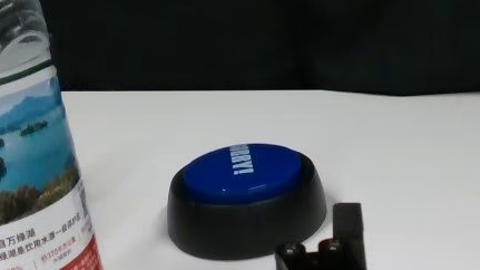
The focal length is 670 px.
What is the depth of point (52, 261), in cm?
24.0
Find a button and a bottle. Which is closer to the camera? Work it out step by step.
Button: at (244, 192), depth ≈ 33.7 cm
Bottle: at (19, 175), depth ≈ 22.4 cm
Compare the depths: 22.4 < 33.7
Answer: bottle
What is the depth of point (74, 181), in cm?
24.7
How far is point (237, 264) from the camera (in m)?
0.337
